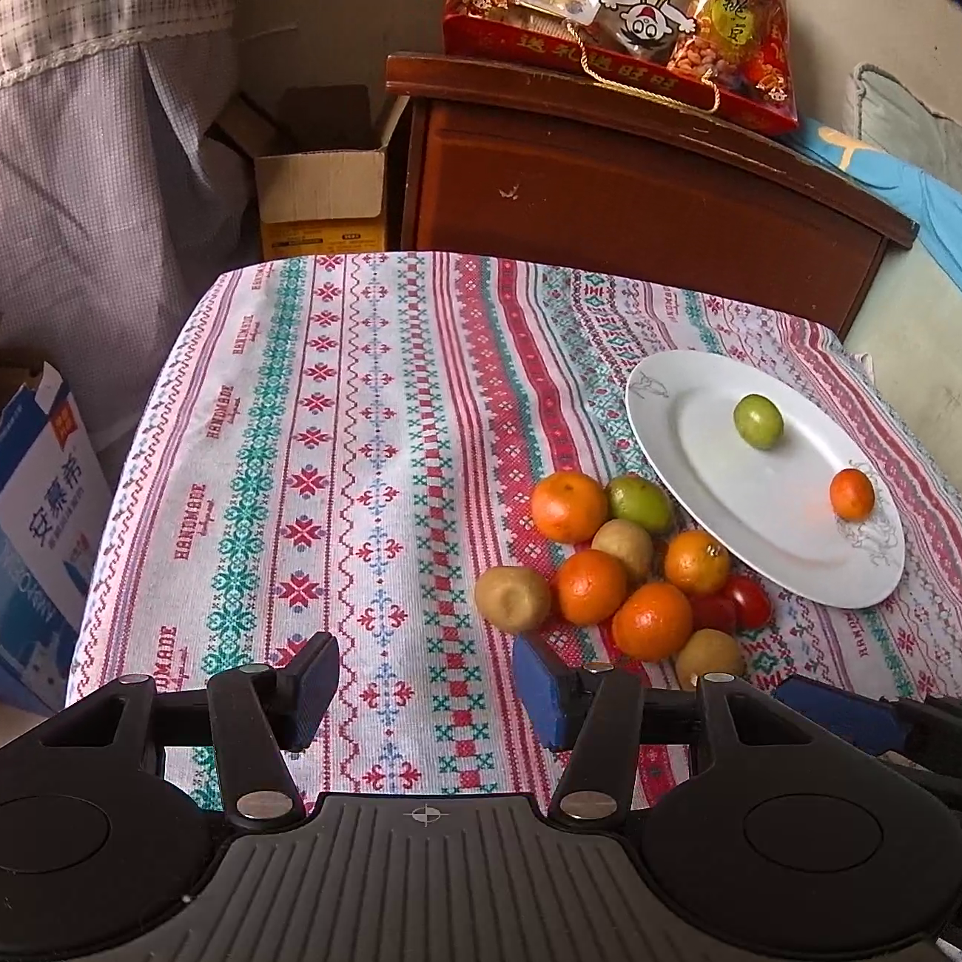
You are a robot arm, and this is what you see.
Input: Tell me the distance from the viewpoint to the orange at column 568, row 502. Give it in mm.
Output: Depth: 226 mm.
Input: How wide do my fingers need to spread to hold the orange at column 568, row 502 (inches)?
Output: It's about 1.3 in across.
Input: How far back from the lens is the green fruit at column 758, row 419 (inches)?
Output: Roughly 11.3 in.
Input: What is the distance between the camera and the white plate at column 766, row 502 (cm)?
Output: Depth: 26.2 cm.
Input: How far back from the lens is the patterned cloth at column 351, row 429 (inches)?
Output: Depth: 10.7 in.
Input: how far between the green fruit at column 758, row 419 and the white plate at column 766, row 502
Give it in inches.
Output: Looks like 2.3 in.
